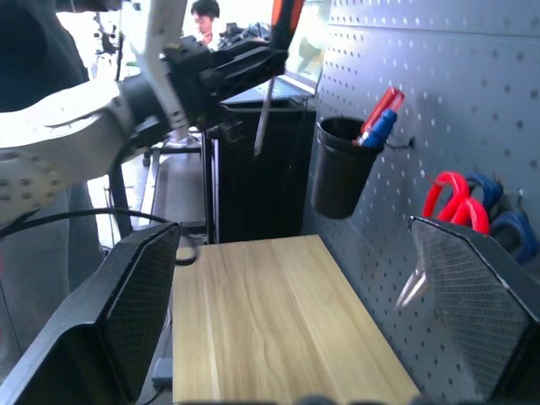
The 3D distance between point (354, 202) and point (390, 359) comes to 21 cm.
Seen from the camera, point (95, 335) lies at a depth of 6 cm.
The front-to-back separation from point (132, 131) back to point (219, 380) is 16 cm.
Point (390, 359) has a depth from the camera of 43 cm.
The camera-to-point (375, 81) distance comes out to 46 cm.
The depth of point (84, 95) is 23 cm.
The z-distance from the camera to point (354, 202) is 43 cm.
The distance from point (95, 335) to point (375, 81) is 48 cm.
